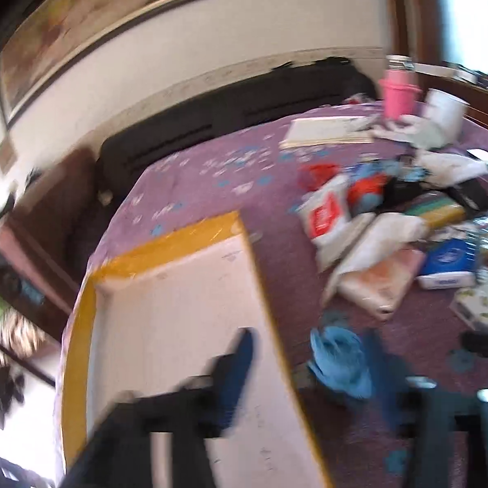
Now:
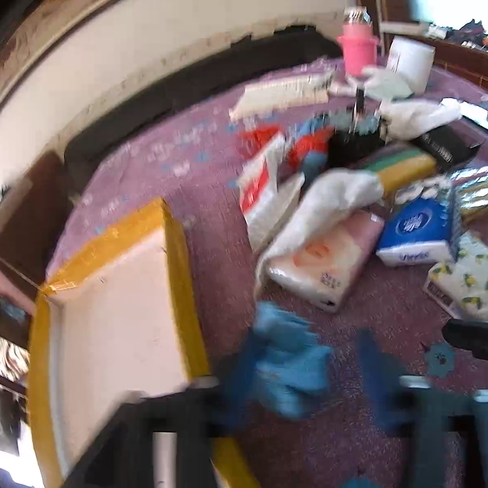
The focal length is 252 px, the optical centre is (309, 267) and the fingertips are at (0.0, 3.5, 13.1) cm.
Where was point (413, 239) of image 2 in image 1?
[446, 269]
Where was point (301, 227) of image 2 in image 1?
[370, 252]
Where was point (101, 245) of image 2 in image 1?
[165, 243]
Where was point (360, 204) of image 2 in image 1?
[411, 240]
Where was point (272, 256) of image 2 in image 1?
[347, 272]
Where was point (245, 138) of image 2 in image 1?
[305, 171]
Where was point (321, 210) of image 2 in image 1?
[385, 241]
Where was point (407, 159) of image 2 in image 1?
[443, 206]
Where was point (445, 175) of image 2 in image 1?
[471, 221]
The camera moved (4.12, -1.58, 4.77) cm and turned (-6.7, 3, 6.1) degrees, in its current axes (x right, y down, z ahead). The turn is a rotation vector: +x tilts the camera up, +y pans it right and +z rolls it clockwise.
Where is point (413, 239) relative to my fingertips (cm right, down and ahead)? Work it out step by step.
In image 1: (446, 269)
Lens distortion: too large to triangulate
Depth ≈ 15.2 cm
Right of the camera ≈ 6.7 cm
Down from the camera ≈ -1.8 cm
Offset = (right, down, depth) - fingertips = (6.7, -1.8, 15.2) - (0.0, 3.5, 13.1) = (6.7, -5.3, 2.1) cm
If I closed now, would that point be between the fingertips? no
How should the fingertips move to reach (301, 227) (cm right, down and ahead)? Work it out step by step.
In image 1: (370, 252)
Lens distortion: small
Without the rotation = (370, 252) rotated by (6.7, -3, -6.1) degrees = (354, 217)
Disparity in x = 354 - 301 = 53 px
Pixels from centre = 354 - 309 = 45 px
Depth = (focal length · move right - pixels from centre · move ahead) / disparity = (252 · 4.12 - 45 · 4.77) / 53 = (1038.24 - 214.65) / 53 = 823.59 / 53 = 15.5 cm
Right of the camera = (x - centre x) · depth / focal length = (301 - 309) · 15.5 / 252 = -0.5 cm
Down from the camera = (y - centre y) · depth / focal length = (227 - 267) · 15.5 / 252 = -2.5 cm
Offset = (right, down, depth) - fingertips = (-0.5, -2.5, 15.5) - (0.0, 3.5, 13.1) = (-0.5, -6.0, 2.4) cm
If I closed now, would that point be between the fingertips? no
